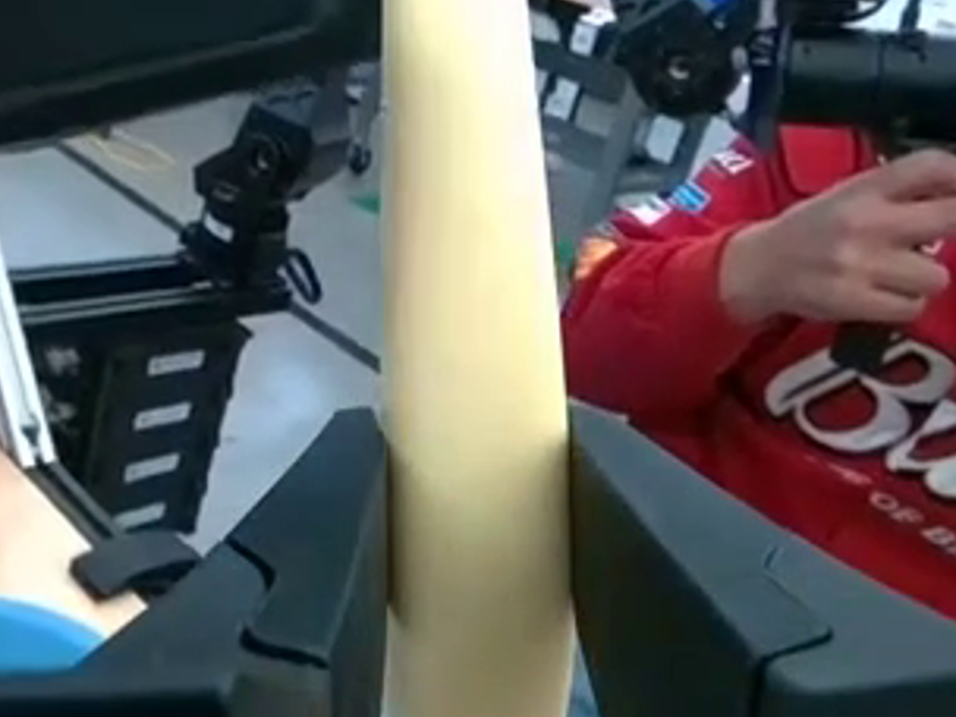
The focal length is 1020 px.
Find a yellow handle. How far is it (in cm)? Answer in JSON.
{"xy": [479, 646], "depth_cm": 9.4}
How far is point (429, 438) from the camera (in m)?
0.097
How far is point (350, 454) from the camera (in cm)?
9.3
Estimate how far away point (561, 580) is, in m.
0.097
